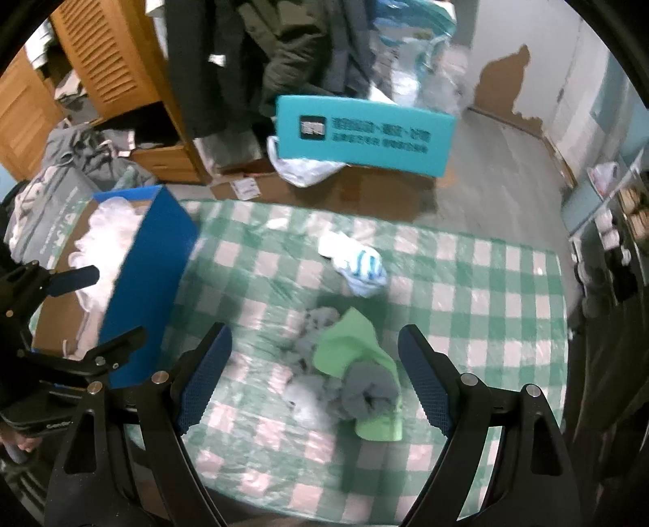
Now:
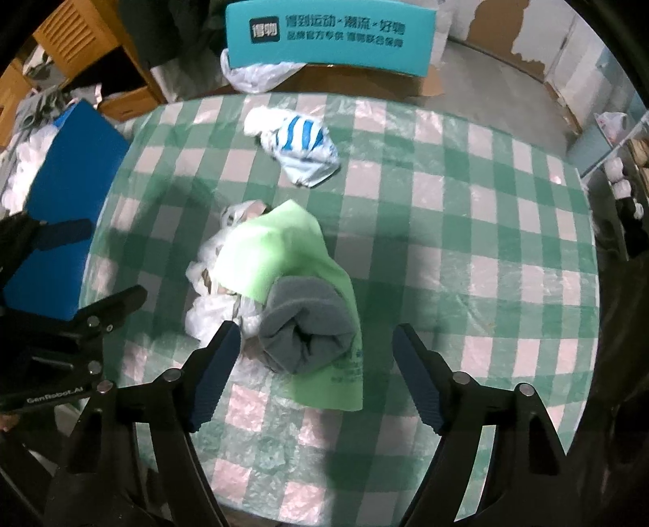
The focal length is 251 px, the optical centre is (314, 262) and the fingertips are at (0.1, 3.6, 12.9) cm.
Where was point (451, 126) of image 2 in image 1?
[462, 243]
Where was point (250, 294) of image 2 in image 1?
[335, 375]
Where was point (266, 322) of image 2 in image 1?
[346, 391]
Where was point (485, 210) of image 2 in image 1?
[481, 306]
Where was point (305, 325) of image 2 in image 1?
[372, 392]
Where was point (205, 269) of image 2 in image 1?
[302, 358]
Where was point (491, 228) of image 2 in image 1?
[484, 319]
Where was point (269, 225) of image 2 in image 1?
[344, 328]
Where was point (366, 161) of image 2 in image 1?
[403, 277]
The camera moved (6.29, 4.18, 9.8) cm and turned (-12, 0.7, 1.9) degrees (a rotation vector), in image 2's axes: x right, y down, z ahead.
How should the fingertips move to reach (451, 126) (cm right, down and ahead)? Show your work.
Same point in image 1: (462, 243)
Lens distortion: too large to triangulate
Estimated depth ~ 19.7 cm
Right of the camera ~ 13.8 cm
Down from the camera ~ -13.7 cm
From the fingertips = (right, down, depth) - fingertips = (13.8, -13.7, 19.7) - (0.1, 3.6, 12.9) = (13.7, -17.3, 6.8) cm
Between the fingers? no
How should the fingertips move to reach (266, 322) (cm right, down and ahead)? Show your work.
Same point in image 1: (346, 391)
Lens distortion: too large to triangulate
Estimated depth ~ 14.6 cm
Right of the camera ~ -2.9 cm
Down from the camera ~ 3.6 cm
From the fingertips = (right, down, depth) - fingertips = (-2.9, 3.6, 14.6) - (0.1, 3.6, 12.9) = (-3.0, 0.0, 1.7) cm
Between the fingers? no
